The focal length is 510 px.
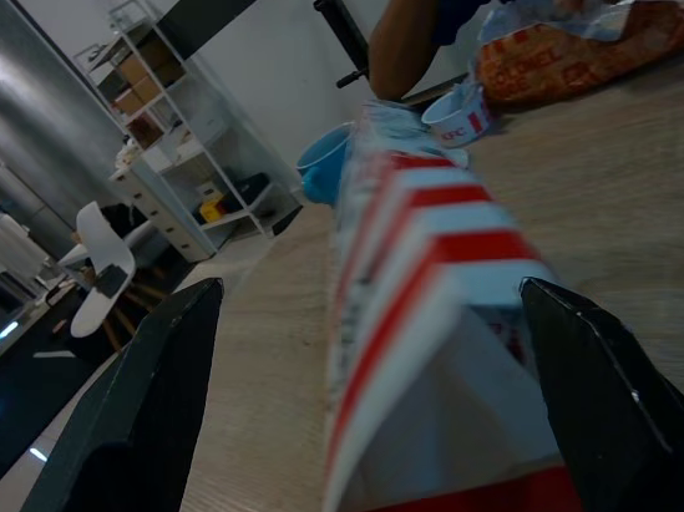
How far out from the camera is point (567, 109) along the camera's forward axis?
45.3 centimetres

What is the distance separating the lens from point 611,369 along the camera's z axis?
2.98 inches

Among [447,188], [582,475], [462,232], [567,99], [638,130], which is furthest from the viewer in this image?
[567,99]

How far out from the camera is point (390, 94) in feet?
2.486

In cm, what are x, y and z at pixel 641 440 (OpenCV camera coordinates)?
(4.0, 2.5, 6.8)

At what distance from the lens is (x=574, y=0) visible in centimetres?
39.1

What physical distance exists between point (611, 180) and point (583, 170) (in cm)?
3.0

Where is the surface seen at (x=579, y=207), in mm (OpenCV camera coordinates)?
(161, -33, 338)

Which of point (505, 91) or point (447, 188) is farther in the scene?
point (505, 91)

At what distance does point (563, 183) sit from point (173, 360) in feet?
1.154

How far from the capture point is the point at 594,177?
1.159 feet

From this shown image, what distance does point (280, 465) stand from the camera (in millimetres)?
314

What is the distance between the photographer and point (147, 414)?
0.234 feet

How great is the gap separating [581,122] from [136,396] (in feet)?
1.446

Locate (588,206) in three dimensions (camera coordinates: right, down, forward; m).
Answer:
(0.166, -0.033, 0.334)

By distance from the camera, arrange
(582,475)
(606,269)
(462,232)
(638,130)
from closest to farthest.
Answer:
(582,475) < (462,232) < (606,269) < (638,130)

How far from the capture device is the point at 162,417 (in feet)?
0.249

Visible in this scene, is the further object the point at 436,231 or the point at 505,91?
the point at 505,91

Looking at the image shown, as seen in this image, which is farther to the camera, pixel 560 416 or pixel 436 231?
pixel 436 231

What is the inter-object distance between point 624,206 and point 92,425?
32.9cm

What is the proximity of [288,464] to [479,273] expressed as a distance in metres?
0.232

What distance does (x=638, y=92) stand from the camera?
40.6 centimetres
